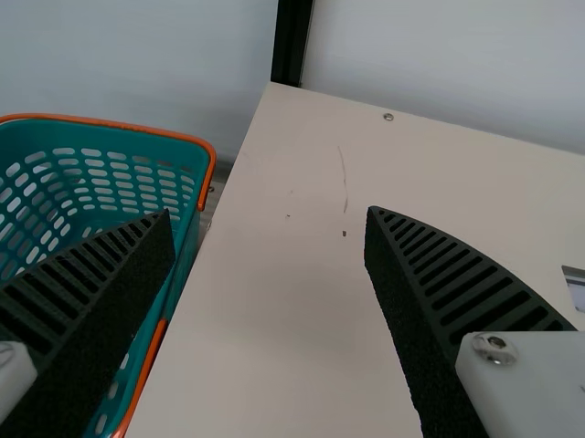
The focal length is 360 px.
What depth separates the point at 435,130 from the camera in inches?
18.89

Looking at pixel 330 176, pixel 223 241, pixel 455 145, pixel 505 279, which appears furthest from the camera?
pixel 455 145

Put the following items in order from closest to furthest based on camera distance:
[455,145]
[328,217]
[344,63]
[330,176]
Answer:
1. [328,217]
2. [330,176]
3. [455,145]
4. [344,63]

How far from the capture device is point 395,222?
0.113 meters

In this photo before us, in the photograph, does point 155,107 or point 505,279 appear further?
point 155,107

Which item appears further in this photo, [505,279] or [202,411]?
[202,411]

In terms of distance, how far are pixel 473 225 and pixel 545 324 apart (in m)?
0.347

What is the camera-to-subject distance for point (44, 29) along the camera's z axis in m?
0.542

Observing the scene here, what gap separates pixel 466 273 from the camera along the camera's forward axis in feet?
0.286

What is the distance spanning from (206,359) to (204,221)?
0.631ft

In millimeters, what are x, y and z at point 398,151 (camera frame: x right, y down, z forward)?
(131, -78, 442)

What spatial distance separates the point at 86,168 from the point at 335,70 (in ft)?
1.256

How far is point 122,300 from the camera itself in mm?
96

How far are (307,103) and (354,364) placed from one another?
1.082 feet

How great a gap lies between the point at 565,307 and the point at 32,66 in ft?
2.701

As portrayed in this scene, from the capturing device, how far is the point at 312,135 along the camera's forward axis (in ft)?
1.430

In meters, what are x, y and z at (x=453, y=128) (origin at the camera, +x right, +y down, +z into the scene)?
(0.223, -0.118, 0.489)

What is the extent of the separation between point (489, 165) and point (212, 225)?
0.353 meters

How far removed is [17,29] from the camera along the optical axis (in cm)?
55.0

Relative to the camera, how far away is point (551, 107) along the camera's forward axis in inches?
19.73

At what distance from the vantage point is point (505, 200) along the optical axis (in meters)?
0.418

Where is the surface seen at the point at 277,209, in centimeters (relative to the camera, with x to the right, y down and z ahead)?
(-1.5, -0.4, 36.2)

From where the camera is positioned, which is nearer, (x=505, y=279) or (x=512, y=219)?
(x=505, y=279)
